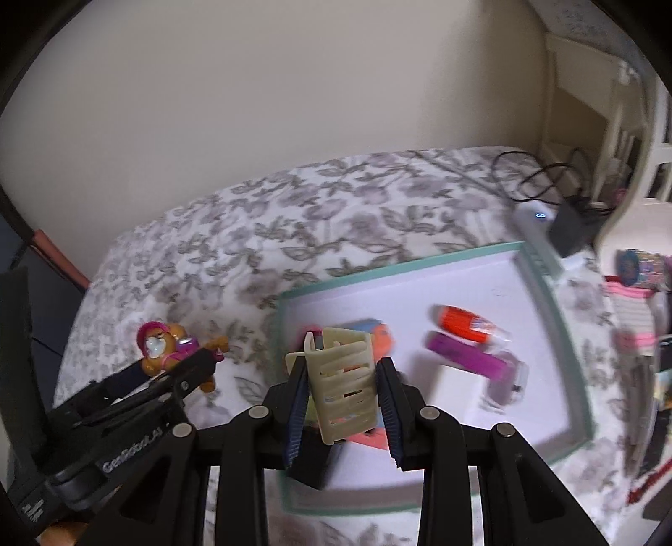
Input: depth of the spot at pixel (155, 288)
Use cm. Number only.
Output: 42
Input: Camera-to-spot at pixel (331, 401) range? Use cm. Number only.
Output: 11
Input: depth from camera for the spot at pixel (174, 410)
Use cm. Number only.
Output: 9
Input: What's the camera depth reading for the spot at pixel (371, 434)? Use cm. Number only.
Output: 19
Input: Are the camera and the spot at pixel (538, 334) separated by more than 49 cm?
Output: No
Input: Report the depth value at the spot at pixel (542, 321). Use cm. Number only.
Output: 22
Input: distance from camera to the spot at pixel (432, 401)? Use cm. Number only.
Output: 18
